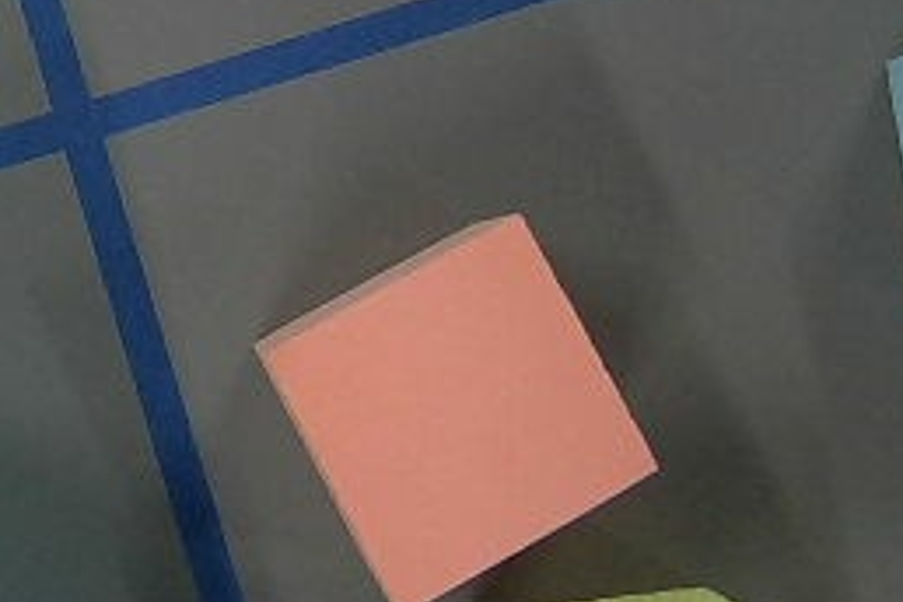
Query: What gripper opening do I need for the orange cube located at (449, 393)? Tell me briefly.
Result: The width of the orange cube located at (449, 393) is 0.062 metres.
